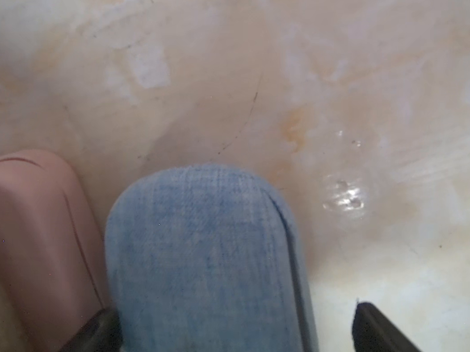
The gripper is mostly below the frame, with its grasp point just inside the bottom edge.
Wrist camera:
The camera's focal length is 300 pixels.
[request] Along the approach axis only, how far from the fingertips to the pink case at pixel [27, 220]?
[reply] 0.3 inches
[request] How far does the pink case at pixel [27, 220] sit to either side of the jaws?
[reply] left 2.5 inches
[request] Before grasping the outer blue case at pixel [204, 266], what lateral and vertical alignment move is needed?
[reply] left 0.4 inches, up 0.8 inches
